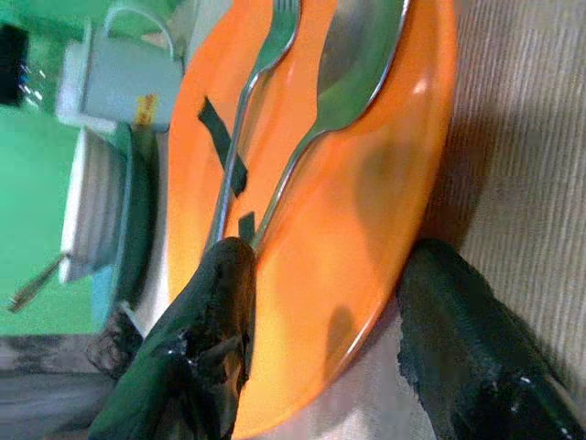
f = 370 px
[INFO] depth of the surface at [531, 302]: 0.073 meters
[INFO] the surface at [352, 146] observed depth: 0.116 meters
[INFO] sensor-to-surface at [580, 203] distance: 0.068 meters
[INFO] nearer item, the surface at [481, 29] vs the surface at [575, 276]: the surface at [575, 276]
